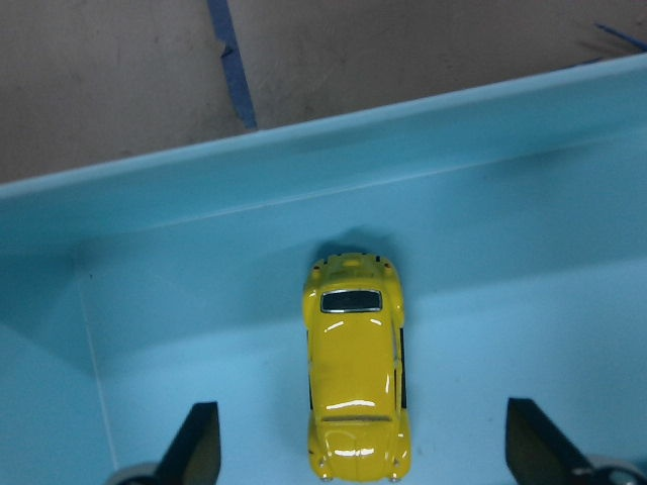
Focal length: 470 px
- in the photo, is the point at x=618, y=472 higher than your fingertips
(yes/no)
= no
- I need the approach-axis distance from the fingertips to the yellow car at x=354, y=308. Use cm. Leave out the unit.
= 4.0
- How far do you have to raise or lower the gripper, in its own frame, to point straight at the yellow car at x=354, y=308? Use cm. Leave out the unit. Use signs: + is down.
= -2.7
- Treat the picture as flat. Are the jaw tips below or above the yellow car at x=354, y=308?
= below
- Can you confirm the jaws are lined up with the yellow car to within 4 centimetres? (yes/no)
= yes
